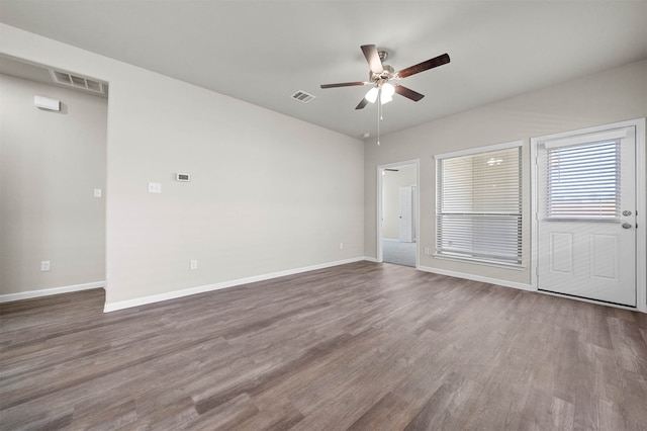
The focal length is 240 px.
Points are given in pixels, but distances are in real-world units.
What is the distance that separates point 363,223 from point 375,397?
4.61 meters

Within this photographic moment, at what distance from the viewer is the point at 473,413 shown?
1.39 meters

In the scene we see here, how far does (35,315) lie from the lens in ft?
8.77

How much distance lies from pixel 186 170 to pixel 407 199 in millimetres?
7800

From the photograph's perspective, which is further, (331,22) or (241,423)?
(331,22)

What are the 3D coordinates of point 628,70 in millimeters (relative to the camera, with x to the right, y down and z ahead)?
(3640, -1732, 2855)

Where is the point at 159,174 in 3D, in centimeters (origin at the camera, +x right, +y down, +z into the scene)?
(-216, -54, 314)

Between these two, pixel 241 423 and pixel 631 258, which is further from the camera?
pixel 631 258

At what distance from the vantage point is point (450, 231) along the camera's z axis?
4.52 meters

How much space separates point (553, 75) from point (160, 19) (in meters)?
4.59

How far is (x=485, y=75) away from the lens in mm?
3086

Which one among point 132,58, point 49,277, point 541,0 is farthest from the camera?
point 49,277

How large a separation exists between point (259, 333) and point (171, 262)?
177 cm

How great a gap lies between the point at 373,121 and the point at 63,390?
507 centimetres

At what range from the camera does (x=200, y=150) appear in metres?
3.47

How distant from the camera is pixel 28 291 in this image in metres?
3.18

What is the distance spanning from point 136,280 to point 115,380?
1611 mm

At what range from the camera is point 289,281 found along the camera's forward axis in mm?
4043

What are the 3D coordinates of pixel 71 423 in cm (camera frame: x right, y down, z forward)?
(-139, 114, 132)

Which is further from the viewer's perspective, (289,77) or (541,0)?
(289,77)

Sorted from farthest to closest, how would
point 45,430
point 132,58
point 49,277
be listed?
point 49,277 > point 132,58 > point 45,430

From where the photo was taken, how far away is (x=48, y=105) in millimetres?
3227

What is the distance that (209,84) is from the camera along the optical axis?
11.1ft
